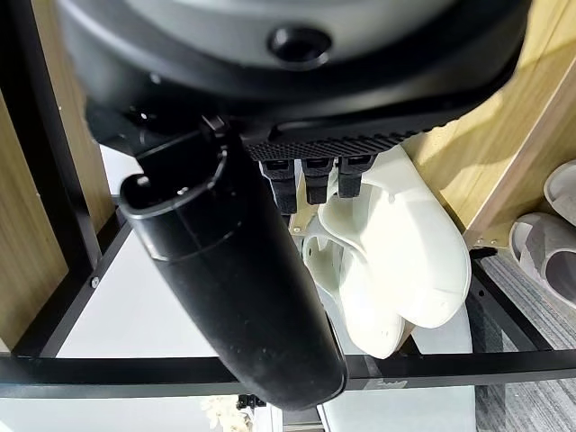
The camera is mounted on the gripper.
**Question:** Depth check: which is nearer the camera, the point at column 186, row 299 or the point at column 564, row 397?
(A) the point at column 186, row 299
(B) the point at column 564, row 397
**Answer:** (A) the point at column 186, row 299

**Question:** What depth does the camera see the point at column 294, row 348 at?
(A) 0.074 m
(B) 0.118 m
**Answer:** (A) 0.074 m

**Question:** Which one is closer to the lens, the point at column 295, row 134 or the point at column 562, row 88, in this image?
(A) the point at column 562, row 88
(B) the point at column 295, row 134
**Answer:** (B) the point at column 295, row 134

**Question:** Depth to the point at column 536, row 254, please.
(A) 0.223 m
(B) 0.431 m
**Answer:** (B) 0.431 m

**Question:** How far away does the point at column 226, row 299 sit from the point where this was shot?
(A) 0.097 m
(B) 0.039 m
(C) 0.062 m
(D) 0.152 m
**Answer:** (C) 0.062 m

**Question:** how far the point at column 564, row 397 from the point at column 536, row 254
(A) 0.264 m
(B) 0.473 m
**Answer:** (B) 0.473 m

